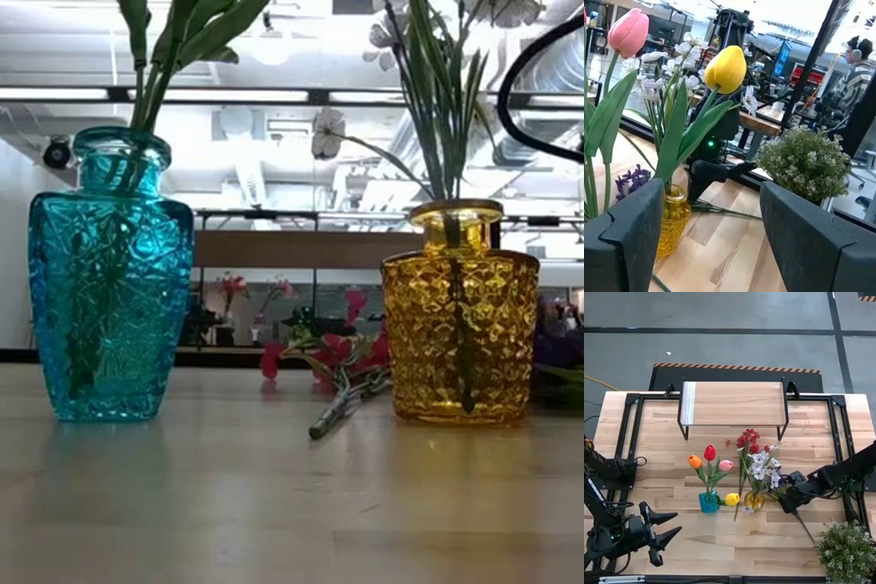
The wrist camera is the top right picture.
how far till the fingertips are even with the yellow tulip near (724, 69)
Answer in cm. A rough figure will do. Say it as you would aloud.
thirteen centimetres
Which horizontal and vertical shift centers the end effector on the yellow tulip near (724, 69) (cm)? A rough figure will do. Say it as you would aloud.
two centimetres right; four centimetres up
